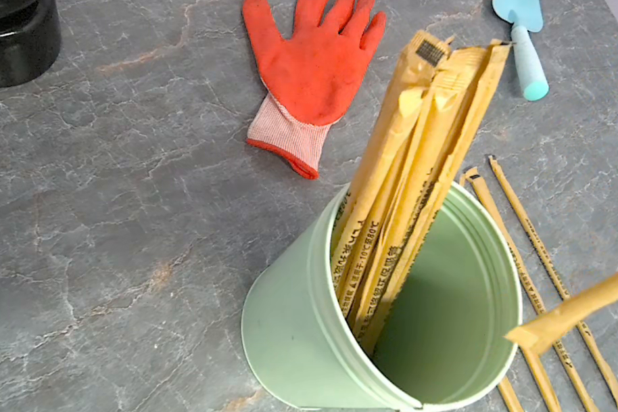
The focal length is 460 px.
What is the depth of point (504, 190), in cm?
45.8
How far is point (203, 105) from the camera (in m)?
0.389
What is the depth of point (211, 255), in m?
0.343
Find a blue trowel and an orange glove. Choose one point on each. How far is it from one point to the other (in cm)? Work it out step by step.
Blue trowel: at (515, 1), depth: about 56.2 cm
Orange glove: at (312, 66), depth: about 42.7 cm
Gap in the image plane: about 28.4 cm
Depth gap = 56.2 - 42.7 = 13.5 cm
Straight-line distance = sqrt(gap in the image plane^2 + depth gap^2) = sqrt(28.4^2 + 13.5^2) = 31.4 cm
